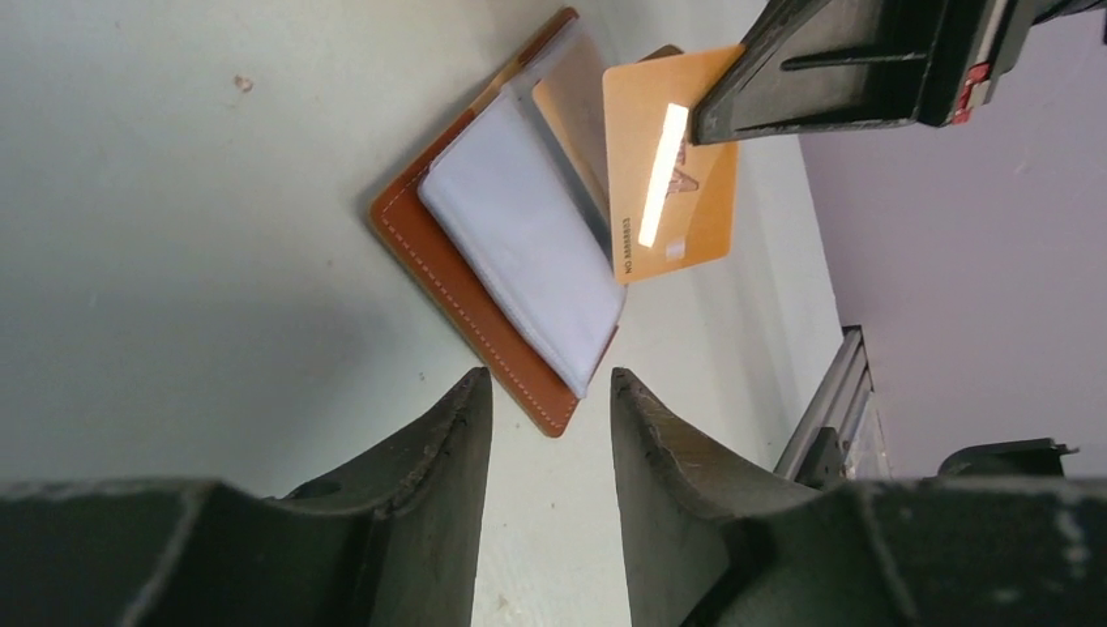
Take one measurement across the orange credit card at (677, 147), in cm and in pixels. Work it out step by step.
Actual size ≈ 8.5 cm
Edges: (672, 55), (684, 267)
Size in pixels = √((684 - 672)² + (267 - 55)²) = 212 px
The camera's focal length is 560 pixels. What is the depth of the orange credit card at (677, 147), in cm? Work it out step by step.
Distance = focal length · actual size / size in pixels = 560 · 8.5 / 212 = 22.5 cm
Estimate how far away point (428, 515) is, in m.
0.073
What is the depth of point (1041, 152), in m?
0.495
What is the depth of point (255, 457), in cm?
12.5
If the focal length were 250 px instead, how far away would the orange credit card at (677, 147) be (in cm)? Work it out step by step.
Distance = focal length · actual size / size in pixels = 250 · 8.5 / 212 = 10.0 cm
